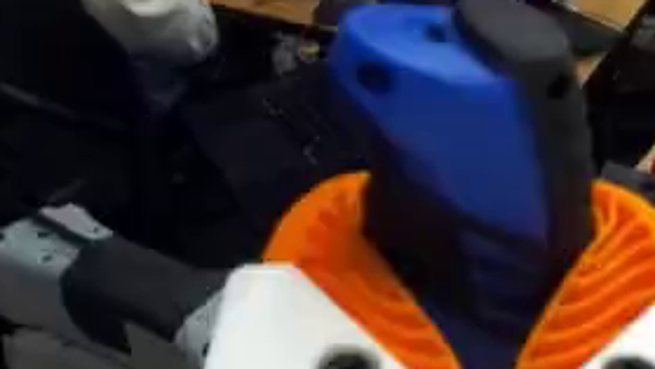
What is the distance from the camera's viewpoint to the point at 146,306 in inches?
20.39

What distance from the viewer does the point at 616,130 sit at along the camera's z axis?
2390mm

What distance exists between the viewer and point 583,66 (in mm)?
1468

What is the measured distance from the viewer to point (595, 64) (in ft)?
4.818

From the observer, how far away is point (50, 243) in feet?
1.859

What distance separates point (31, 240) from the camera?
56.9 centimetres

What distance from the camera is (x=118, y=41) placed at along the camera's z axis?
1.514 meters

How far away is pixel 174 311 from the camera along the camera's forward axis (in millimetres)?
511

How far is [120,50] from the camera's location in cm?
152.2
